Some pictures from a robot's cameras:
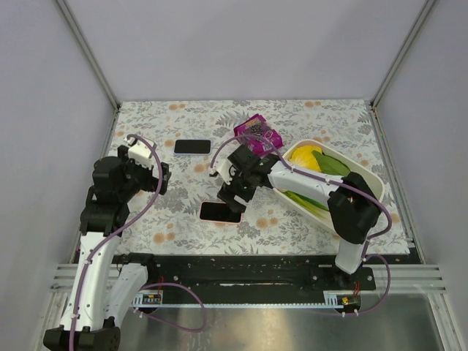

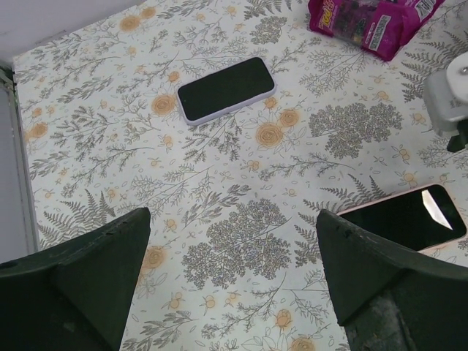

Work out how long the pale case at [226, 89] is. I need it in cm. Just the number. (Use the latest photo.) 15.0
